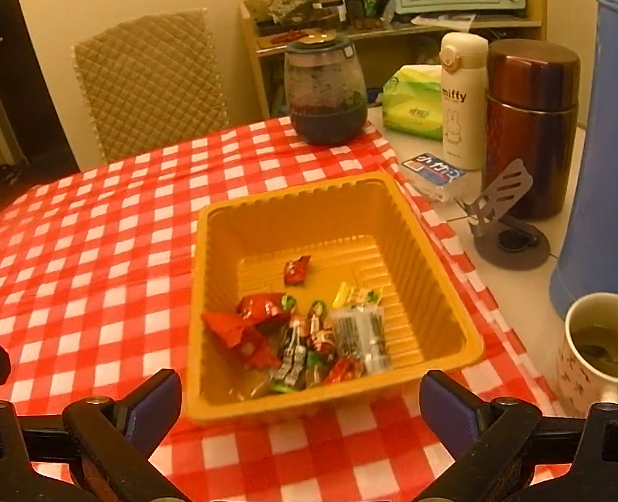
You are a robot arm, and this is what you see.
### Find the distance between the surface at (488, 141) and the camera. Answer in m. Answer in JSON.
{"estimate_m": 0.510}

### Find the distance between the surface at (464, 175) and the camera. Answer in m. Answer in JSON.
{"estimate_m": 0.549}

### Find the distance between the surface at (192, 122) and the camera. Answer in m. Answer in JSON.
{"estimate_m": 1.342}

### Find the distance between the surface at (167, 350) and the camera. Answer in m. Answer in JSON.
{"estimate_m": 0.428}

